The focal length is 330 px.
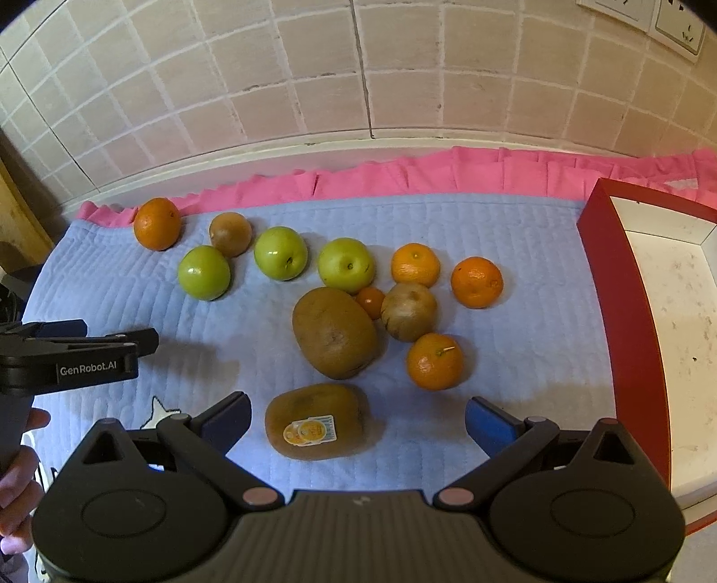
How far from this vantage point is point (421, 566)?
3.9 centimetres

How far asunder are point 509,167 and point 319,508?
0.350 metres

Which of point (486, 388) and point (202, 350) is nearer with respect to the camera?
point (486, 388)

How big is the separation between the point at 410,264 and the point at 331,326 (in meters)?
0.083

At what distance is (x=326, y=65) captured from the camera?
0.846ft

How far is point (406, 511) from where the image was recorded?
0.171ft

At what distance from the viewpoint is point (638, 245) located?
265 millimetres

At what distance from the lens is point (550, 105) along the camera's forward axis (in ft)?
0.861

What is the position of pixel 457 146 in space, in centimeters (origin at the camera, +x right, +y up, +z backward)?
(10.5, 18.5, -32.0)

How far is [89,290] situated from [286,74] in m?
0.305

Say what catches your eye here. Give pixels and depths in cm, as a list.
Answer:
- brown round fruit [230,234]: 29.5 cm
- blue quilted mat [516,224]: 29.0 cm
- pink ruffle [403,175]: 32.1 cm
- tiled wall [358,80]: 27.4 cm
- stickered kiwi [315,419]: 19.5 cm
- red-rimmed box [628,287]: 19.9 cm

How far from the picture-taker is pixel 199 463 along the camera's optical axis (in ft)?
0.210

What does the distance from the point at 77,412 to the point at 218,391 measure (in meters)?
0.173

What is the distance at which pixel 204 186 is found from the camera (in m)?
0.387

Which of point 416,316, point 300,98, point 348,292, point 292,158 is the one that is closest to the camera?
point 416,316

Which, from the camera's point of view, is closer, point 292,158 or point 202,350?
point 202,350

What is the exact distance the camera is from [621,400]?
202mm

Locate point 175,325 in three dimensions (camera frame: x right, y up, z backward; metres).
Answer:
(-0.174, -0.006, -0.285)
